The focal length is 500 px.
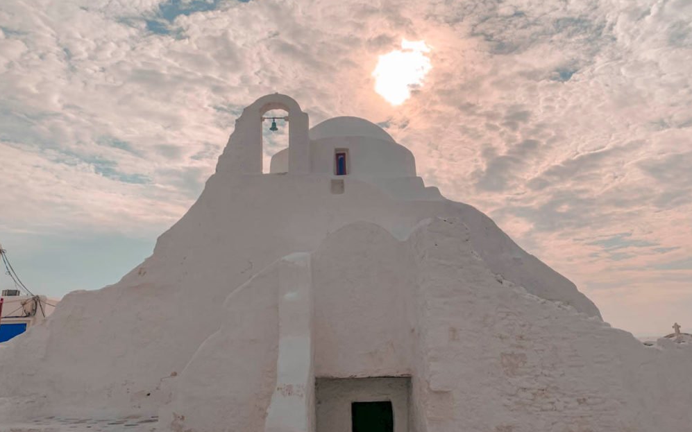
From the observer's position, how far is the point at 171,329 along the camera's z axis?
10357mm

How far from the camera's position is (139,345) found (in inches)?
404

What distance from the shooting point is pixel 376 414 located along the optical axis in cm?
953

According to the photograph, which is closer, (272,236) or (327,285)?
(327,285)

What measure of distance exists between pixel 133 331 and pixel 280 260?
4.49 meters

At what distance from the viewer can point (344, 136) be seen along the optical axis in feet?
43.9

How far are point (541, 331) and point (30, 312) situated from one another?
784 inches

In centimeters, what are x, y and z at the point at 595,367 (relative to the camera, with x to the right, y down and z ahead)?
(357, 217, 718)

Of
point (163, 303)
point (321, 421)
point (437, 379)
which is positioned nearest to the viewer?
point (437, 379)

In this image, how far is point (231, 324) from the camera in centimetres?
771

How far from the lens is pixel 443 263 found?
7.52 metres

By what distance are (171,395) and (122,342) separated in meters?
2.76

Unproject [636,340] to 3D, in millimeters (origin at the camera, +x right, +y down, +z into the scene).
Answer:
(4234, 1823, 7297)

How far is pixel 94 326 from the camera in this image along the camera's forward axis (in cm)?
1044

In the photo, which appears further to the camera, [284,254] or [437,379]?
[284,254]

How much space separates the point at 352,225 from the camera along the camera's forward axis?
27.6 ft

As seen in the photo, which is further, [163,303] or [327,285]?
[163,303]

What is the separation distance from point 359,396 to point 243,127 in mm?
6730

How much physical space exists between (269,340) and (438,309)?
2.58 m

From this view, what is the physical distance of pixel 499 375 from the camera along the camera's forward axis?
7.16 metres

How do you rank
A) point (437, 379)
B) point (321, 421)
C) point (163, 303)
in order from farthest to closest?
point (163, 303), point (321, 421), point (437, 379)

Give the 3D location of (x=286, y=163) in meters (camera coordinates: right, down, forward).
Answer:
(-1.66, -1.45, 14.00)

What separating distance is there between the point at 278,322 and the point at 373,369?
5.68ft
